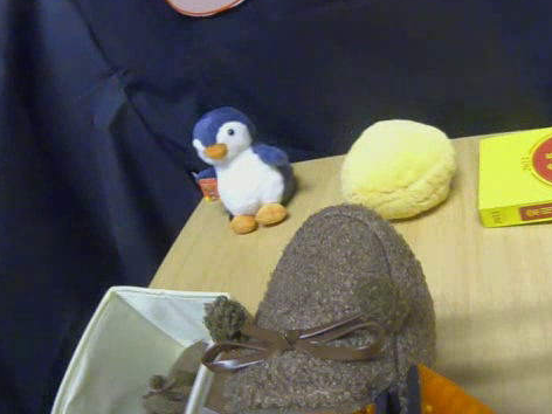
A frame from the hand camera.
What is the distance between the camera and the penguin plush seen at (242,171), in millimetres? Format: JSON
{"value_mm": 649}

The penguin plush seen at (242,171) to the open cream storage box seen at (110,364), how far, in millimetres? Format: JSON
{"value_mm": 404}

Quick one: depth of the brown fuzzy shoe seen at (337,305), in millimetres? Format: JSON
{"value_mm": 149}

distance from camera to the round yellow plush seen at (398,167), in millimetres? Format: JSON
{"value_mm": 471}

Depth estimate for the spot at (402,152), please. In millimetres, please. Format: JSON
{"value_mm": 470}

What's the camera's distance to the open cream storage box seen at (110,364), in millimetres? Format: JSON
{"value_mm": 384}

I need to know which is nearer the camera, the spot at (409,199) or the spot at (315,361). Format: JSON
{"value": "spot at (315,361)"}

